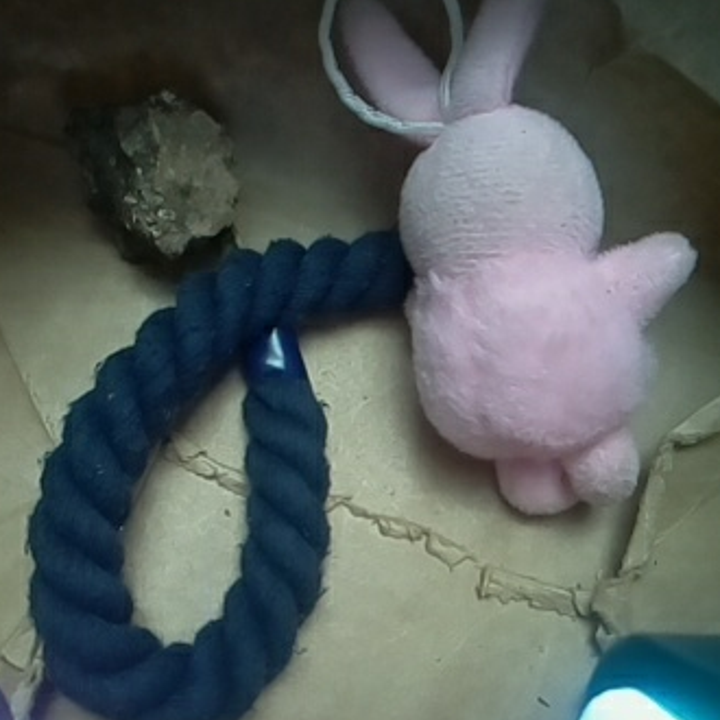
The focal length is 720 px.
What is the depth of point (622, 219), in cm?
15.6
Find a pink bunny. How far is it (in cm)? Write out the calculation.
Position in the image: (533, 358)
Edges: (473, 24), (605, 499)
Apparent size = √((605 - 473)² + (499 - 24)²) = 493 px
Real size ≈ 8.8 cm
Distance from the camera = focal length × real size / apparent size = 720 × 8.8 / 493 = 12.9 cm
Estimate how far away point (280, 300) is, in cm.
14.0
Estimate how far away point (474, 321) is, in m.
0.12
